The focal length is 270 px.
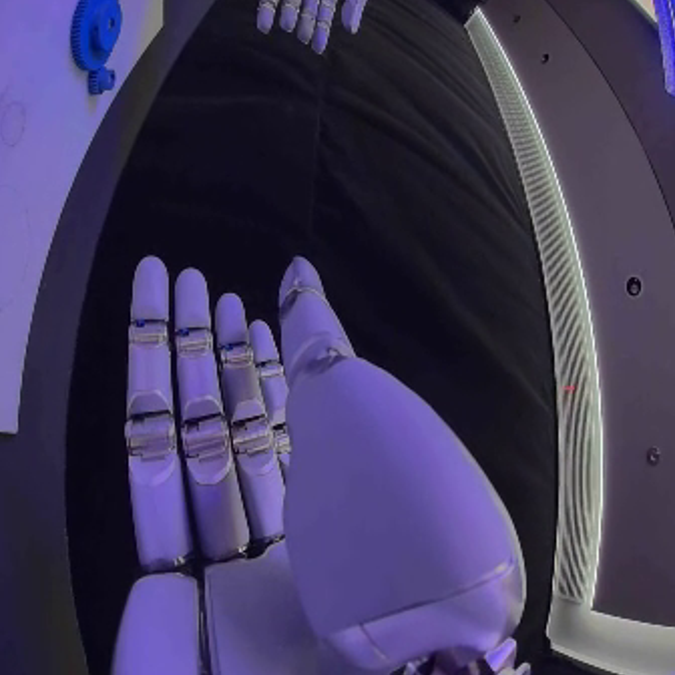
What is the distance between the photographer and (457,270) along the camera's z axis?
35.56 inches

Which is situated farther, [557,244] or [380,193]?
[557,244]

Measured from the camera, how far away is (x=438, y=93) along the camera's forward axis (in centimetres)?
118.8

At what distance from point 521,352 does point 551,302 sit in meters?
0.41

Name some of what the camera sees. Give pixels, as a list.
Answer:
- gear (97, 29)

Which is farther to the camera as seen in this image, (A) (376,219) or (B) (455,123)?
(B) (455,123)

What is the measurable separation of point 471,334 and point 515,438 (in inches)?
15.58

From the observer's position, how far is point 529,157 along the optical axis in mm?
1409

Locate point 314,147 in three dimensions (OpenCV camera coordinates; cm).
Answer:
(-6.9, -45.2, 74.1)

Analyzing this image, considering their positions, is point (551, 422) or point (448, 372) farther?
point (551, 422)

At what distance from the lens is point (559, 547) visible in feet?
2.82

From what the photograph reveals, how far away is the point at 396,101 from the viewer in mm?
986

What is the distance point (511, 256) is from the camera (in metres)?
1.12

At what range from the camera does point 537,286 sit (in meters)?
1.18

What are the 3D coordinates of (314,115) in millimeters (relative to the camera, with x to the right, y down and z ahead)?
(-74, -569, 770)

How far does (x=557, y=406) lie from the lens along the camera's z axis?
1.06 meters

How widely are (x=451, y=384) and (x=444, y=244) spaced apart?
401mm

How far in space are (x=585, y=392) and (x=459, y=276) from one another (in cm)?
87.7
